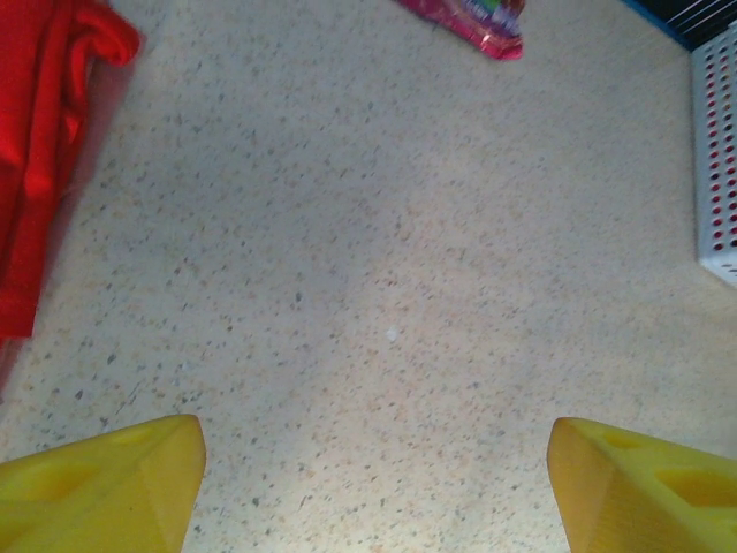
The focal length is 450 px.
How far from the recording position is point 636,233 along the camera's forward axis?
436mm

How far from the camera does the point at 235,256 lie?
0.236 m

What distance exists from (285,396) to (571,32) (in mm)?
450

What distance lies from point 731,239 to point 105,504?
0.582 metres

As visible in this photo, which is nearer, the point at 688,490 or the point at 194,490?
the point at 688,490

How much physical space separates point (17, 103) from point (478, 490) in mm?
309

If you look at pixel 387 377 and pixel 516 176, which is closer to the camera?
pixel 387 377

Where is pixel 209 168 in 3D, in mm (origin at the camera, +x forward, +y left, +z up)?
(237, 85, 57)

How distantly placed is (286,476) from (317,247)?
12.4 centimetres

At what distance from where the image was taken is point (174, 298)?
8.54 inches

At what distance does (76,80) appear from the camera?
182mm

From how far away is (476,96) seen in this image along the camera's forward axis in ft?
1.166

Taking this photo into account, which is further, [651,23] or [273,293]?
[651,23]

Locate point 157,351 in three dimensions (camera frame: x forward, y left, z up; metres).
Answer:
(0.209, 0.099, -0.036)

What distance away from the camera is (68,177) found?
18.7 centimetres

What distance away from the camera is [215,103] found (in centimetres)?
24.6

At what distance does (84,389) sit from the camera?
7.56 inches
